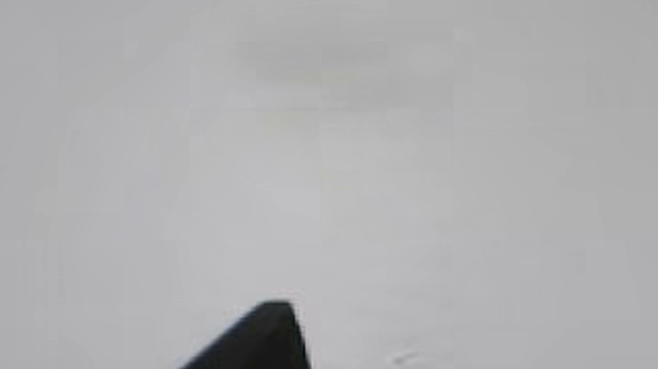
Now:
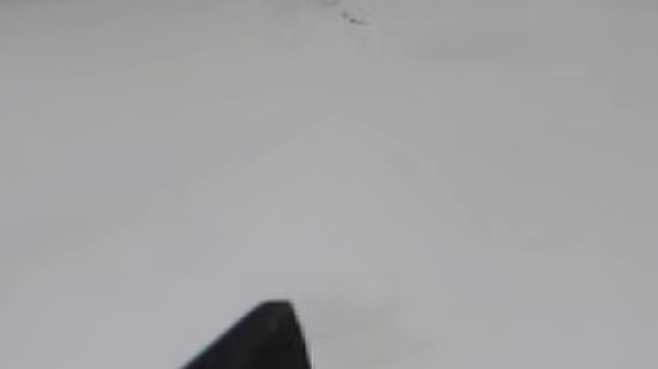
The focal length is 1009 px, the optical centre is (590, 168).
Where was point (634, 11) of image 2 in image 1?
out of view
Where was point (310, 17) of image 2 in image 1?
out of view
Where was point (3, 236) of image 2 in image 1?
out of view
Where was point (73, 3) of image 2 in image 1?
out of view
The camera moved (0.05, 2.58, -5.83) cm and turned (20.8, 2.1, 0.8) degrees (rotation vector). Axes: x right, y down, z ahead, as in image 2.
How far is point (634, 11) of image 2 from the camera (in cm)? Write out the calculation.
Same point in image 1: out of view, so can't triangulate
Estimated depth ~ 46.2 cm
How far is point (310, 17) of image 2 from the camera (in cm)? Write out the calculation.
Same point in image 1: out of view, so can't triangulate
Estimated depth ~ 44.6 cm
